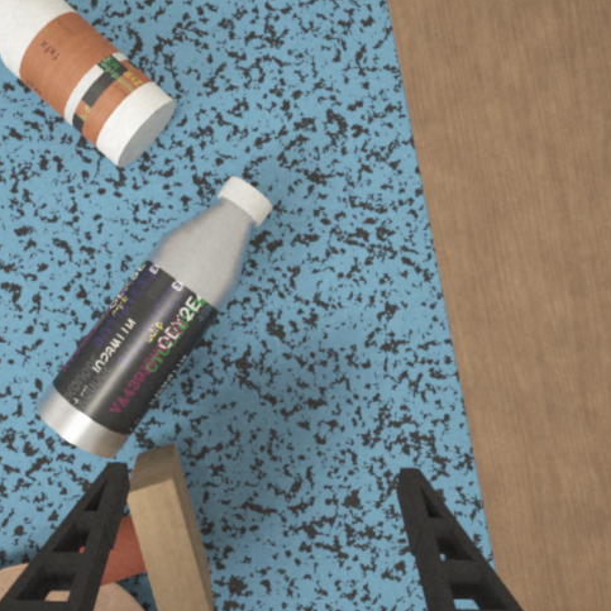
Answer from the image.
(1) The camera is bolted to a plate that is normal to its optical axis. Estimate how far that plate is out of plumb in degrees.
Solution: Approximately 78 deg.
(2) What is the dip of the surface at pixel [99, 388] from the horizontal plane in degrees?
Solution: Approximately 6 deg.
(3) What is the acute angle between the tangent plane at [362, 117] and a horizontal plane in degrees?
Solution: Approximately 0 deg.
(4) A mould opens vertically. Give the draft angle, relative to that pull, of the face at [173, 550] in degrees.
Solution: Approximately 90 deg.
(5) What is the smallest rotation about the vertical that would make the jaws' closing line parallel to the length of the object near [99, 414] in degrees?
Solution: Approximately 55 deg.
